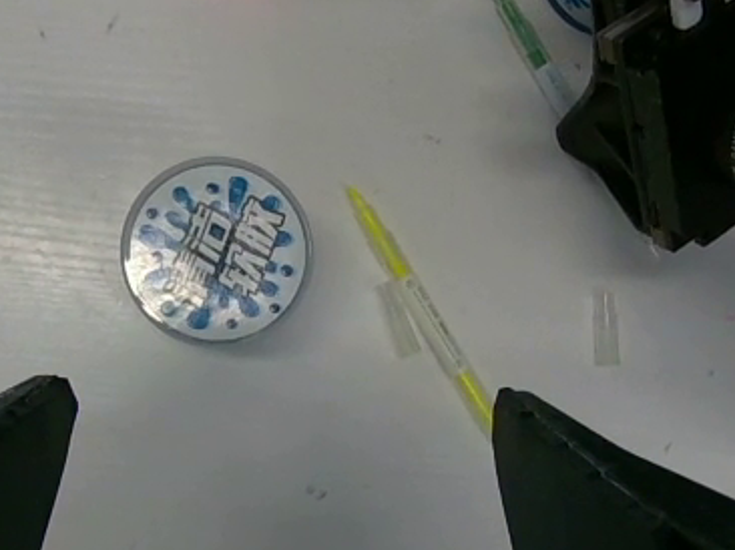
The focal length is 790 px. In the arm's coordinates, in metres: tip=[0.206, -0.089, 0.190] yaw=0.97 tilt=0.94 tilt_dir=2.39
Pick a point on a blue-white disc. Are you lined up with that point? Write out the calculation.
Blue-white disc: pixel (217, 249)
Spot straight below the gripper: (213, 371)
Offset right in the image: about -0.003 m
Offset up in the image: about 0.042 m
Image right, in the arm's axes = (cos(yaw), sin(yaw)) = (cos(0.97), sin(0.97)) = (0.565, 0.825)
Image up, in the arm's axes = (-sin(yaw), cos(yaw)) = (-0.825, 0.565)
Move = offset right * image right + offset up * image up = -0.003 * (0.565, 0.825) + 0.042 * (-0.825, 0.565) = (-0.036, 0.021) m
Goal = tip + move = (0.206, -0.089) + (-0.036, 0.021) = (0.170, -0.068) m
Length of the move = sqrt((-0.036)^2 + 0.021^2) = 0.042 m
Lined up (within 0.02 m)? 0.042 >= 0.02, so no
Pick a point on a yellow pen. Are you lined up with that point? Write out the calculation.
Yellow pen: pixel (382, 243)
Spot straight below the gripper: (213, 371)
Offset right in the image: about 0.071 m
Offset up in the image: about 0.054 m
Image right, in the arm's axes = (cos(yaw), sin(yaw)) = (cos(0.97), sin(0.97)) = (0.565, 0.825)
Image up, in the arm's axes = (-sin(yaw), cos(yaw)) = (-0.825, 0.565)
Move = offset right * image right + offset up * image up = 0.071 * (0.565, 0.825) + 0.054 * (-0.825, 0.565) = (-0.004, 0.089) m
Goal = tip + move = (0.206, -0.089) + (-0.004, 0.089) = (0.202, 0.000) m
Length of the move = sqrt((-0.004)^2 + 0.089^2) = 0.089 m
Lined up (within 0.02 m)? 0.089 >= 0.02, so no
